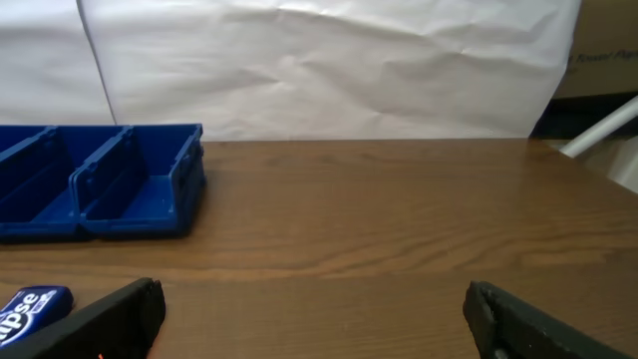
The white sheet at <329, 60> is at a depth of 0.55 m.
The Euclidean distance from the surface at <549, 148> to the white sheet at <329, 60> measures 0.46 m.
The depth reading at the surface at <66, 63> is 0.51 m.
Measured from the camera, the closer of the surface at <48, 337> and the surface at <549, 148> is the surface at <48, 337>.
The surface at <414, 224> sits 0.41 m from the camera.
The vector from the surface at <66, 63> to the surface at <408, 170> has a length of 0.57 m.
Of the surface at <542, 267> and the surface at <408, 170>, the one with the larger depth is the surface at <408, 170>.
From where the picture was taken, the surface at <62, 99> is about 0.54 m away.
